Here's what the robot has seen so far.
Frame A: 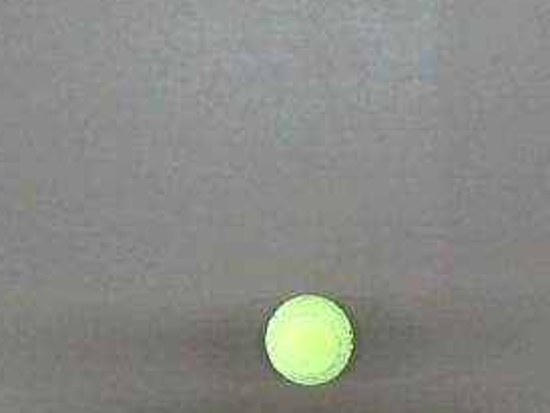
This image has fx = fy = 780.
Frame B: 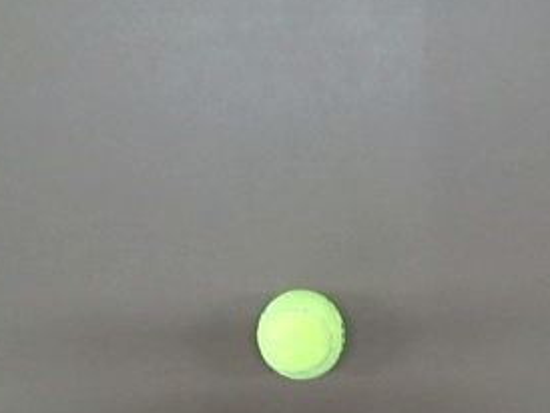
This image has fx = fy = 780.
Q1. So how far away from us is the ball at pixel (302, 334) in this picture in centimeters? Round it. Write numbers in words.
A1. Fifty-six centimetres

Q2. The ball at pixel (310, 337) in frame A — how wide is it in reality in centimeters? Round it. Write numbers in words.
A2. Seven centimetres

